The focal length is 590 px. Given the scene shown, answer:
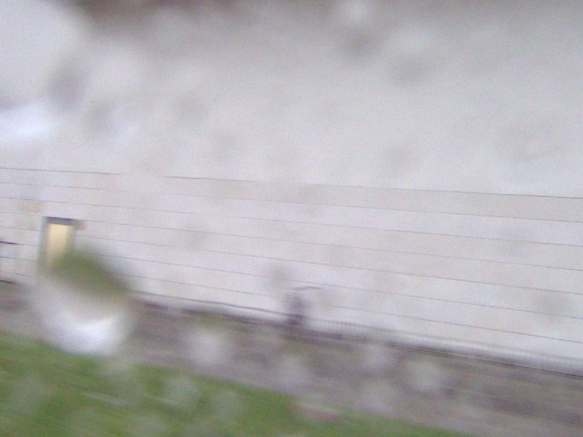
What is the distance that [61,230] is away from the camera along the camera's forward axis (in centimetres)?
1813

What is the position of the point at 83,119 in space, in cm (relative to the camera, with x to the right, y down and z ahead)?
(-628, -283, 1824)

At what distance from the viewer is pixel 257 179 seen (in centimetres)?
1527

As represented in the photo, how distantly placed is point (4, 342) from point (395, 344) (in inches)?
322

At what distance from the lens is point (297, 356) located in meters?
10.2

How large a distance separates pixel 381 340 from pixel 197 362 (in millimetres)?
5833

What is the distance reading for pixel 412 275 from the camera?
43.1ft

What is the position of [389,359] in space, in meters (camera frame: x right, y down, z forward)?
(1.87, 2.58, 10.98)

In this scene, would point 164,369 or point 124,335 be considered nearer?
point 164,369

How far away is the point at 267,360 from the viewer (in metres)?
9.41

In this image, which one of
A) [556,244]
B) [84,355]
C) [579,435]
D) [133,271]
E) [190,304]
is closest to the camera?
[579,435]

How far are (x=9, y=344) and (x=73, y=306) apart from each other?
716 cm

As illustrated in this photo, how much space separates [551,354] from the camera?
11675mm

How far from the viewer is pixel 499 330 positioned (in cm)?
1218

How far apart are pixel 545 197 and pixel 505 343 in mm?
3011

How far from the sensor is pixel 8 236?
751 inches

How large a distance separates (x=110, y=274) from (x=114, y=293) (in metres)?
0.63

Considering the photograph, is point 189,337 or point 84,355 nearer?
point 84,355

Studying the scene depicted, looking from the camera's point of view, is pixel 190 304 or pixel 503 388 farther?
pixel 190 304

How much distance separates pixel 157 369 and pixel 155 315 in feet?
26.2

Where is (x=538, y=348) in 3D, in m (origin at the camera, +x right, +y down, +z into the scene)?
(5.05, 2.56, 11.80)

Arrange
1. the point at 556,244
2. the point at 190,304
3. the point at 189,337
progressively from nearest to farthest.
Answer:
the point at 189,337 → the point at 556,244 → the point at 190,304

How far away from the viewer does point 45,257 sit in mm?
18167
